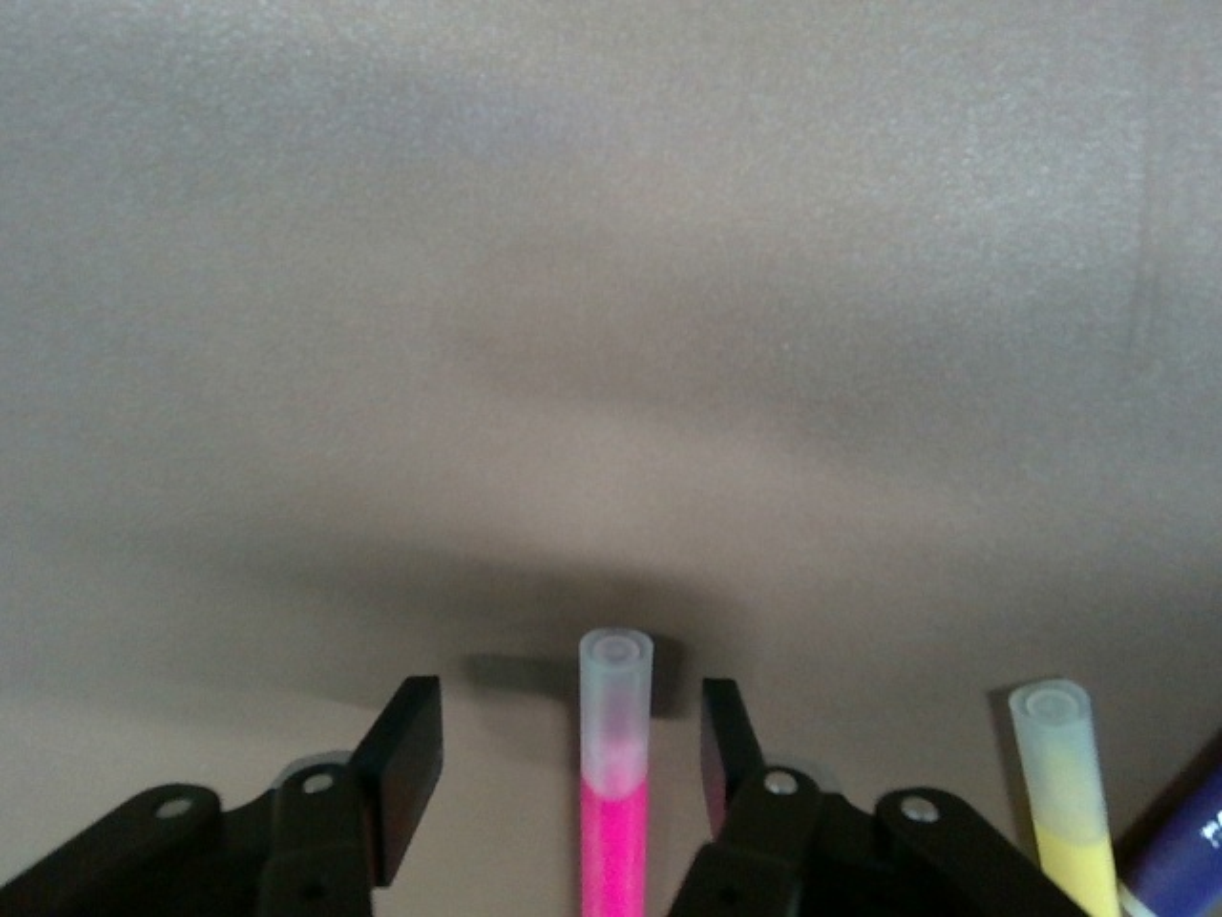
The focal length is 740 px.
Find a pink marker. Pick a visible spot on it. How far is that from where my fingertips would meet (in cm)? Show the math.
Where the fingertips would meet: at (570, 746), depth ≈ 16.4 cm
Pink marker: at (617, 784), depth ≈ 16.0 cm
Forward = object depth − fingertip depth = 16.0 − 16.4 = -0.4 cm
Right of the fingertips ≈ 1.1 cm
Down from the fingertips ≈ 0.7 cm
Straight-line distance = √(forward² + right² + down²) = √((-0.4)² + 1.1² + 0.7²) = 1.4 cm
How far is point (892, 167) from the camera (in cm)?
12.3
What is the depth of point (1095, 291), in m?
0.129
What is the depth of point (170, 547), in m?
0.157
